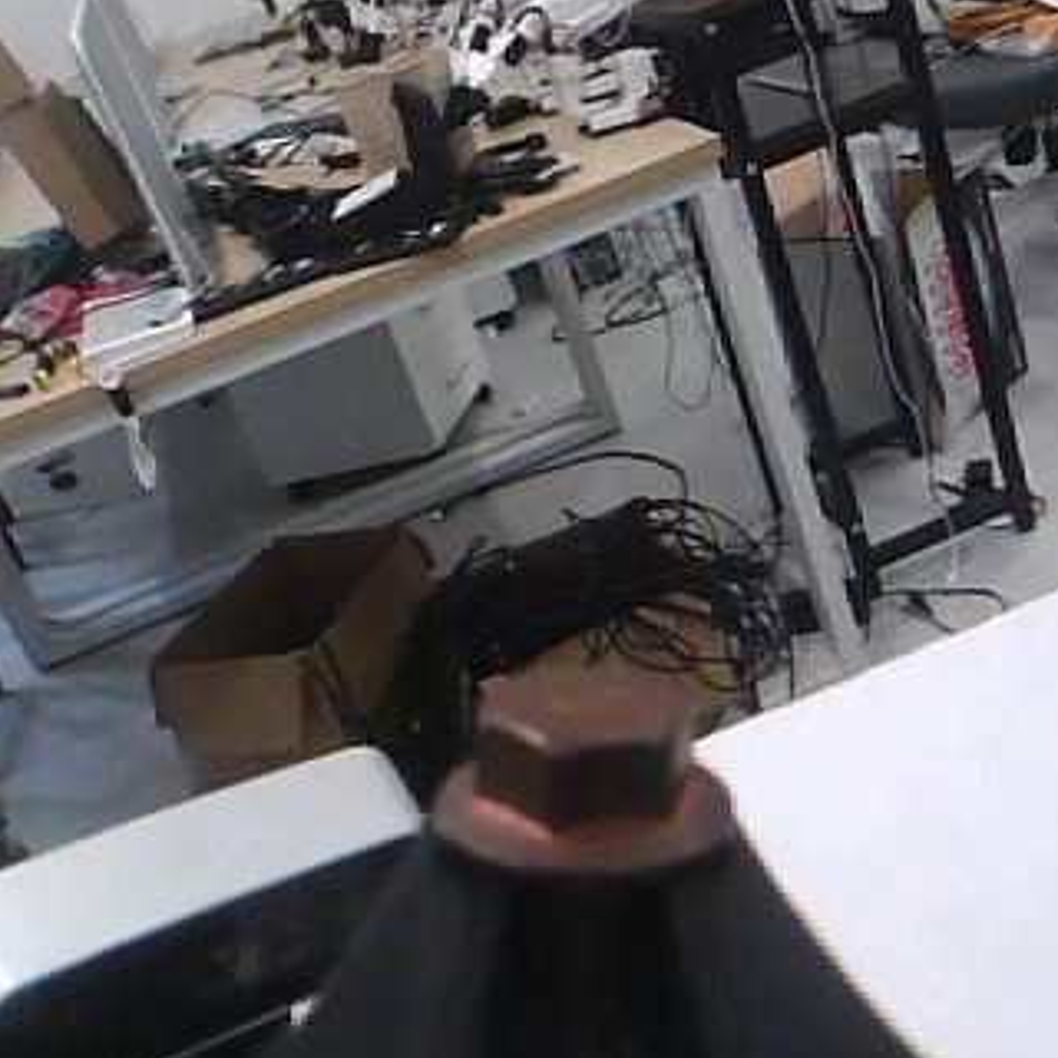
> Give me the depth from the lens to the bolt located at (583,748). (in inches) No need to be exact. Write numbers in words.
Four inches.
